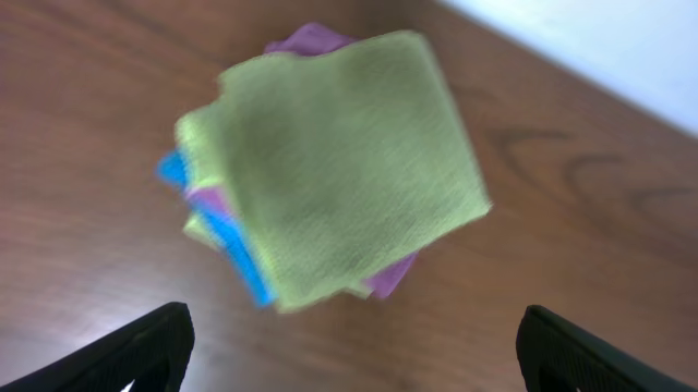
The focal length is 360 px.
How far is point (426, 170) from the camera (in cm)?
21.2
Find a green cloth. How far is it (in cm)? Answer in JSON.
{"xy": [328, 142], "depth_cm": 20.2}
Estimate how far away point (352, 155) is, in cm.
20.4
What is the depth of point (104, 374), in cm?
6.5
